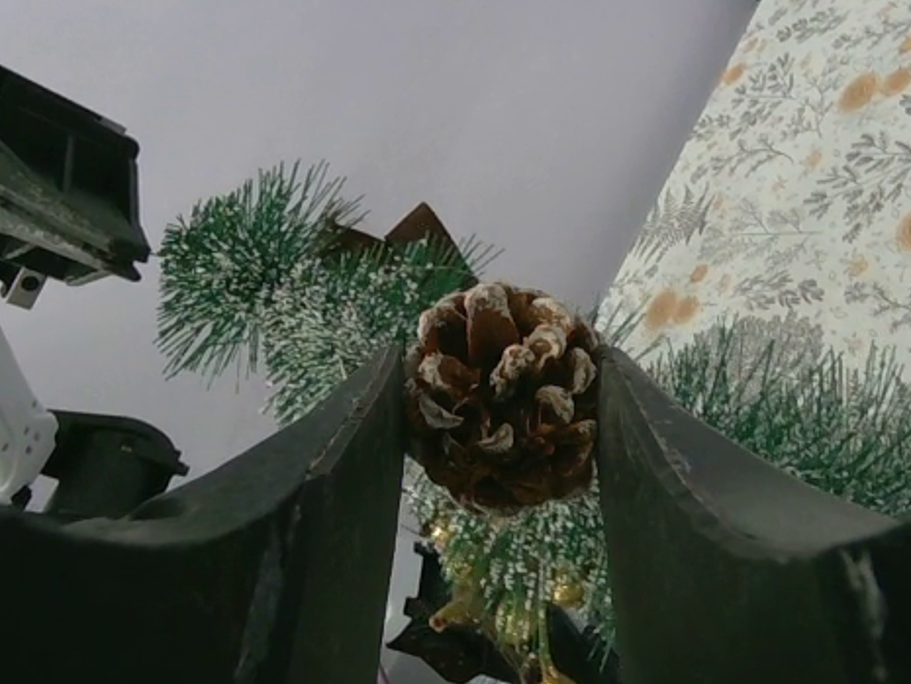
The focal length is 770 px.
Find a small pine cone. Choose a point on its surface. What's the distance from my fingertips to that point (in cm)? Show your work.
Where the fingertips would meet: at (496, 367), depth ~ 14.9 cm
Small pine cone: at (504, 361), depth ~ 13.3 cm
Forward = object depth - fingertip depth = 13.3 - 14.9 = -1.6 cm
Right of the fingertips ~ 0.2 cm
Down from the fingertips ~ -0.3 cm
Straight-line distance = sqrt(forward**2 + right**2 + down**2) = sqrt((-1.6)**2 + 0.2**2 + (-0.3)**2) = 1.6 cm
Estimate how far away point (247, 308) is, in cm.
21.9
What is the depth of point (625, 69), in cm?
94.3
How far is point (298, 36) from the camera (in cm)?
82.6
